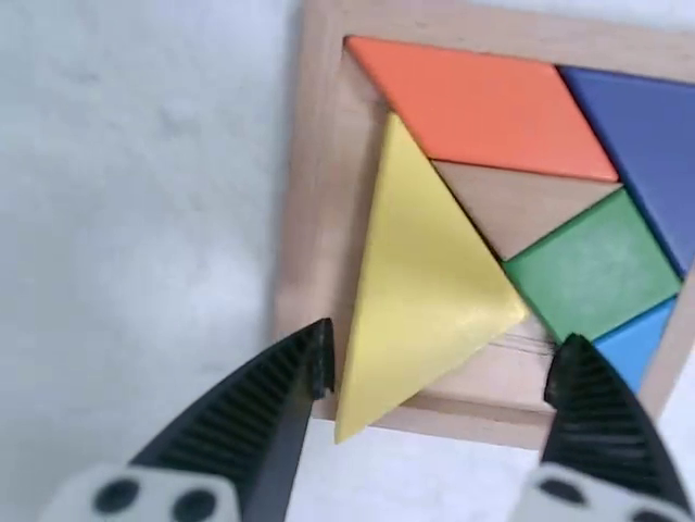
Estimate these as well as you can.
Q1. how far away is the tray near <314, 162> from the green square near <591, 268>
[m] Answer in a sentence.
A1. The straight-line distance between the green square near <591, 268> and the tray near <314, 162> is 0.081m.

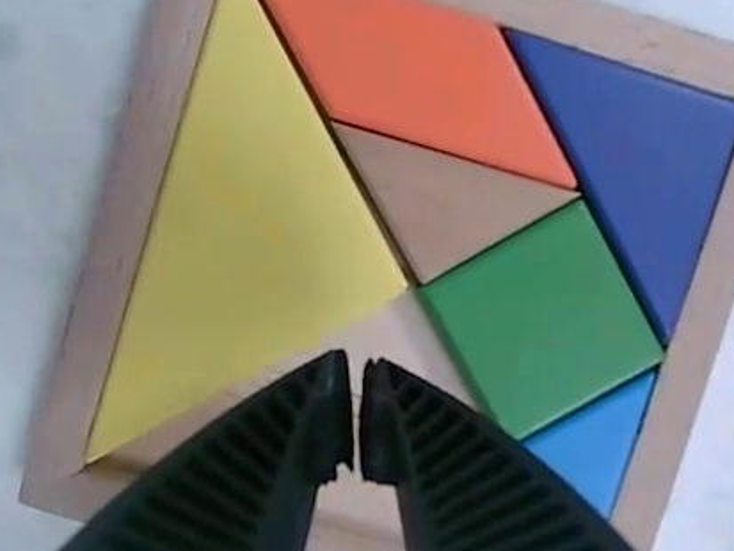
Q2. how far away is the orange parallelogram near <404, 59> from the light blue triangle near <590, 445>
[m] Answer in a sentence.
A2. The straight-line distance between the light blue triangle near <590, 445> and the orange parallelogram near <404, 59> is 0.083m.

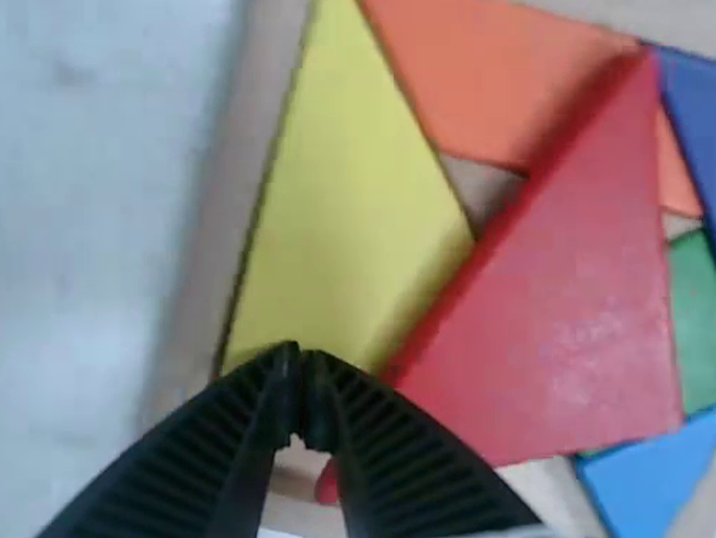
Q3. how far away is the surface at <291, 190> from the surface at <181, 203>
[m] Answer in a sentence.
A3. The straight-line distance between the surface at <181, 203> and the surface at <291, 190> is 0.022m.

